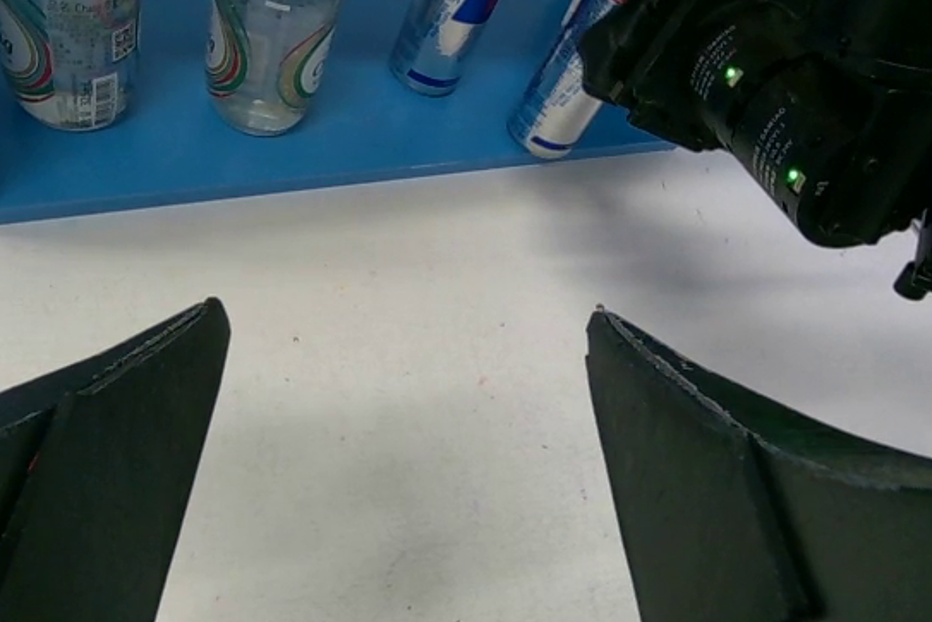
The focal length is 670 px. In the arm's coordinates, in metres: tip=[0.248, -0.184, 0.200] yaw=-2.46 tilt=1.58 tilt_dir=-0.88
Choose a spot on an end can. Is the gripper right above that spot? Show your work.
End can: pixel (568, 76)
Where the gripper would land: (258, 549)
Gap right in the image: about 0.133 m
Gap up in the image: about 0.281 m
Image right, in the arm's axes = (cos(yaw), sin(yaw)) = (cos(-2.46), sin(-2.46)) = (-0.777, -0.630)
Image up, in the arm's axes = (-sin(yaw), cos(yaw)) = (0.630, -0.777)
Move = gap right * image right + gap up * image up = 0.133 * (-0.777, -0.630) + 0.281 * (0.630, -0.777) = (0.074, -0.302) m
Goal = tip + move = (0.248, -0.184) + (0.074, -0.302) = (0.322, -0.486) m
Distance to move = sqrt(0.074^2 + (-0.302)^2) = 0.311 m
Lined up (within 0.02 m)? 0.311 >= 0.02, so no
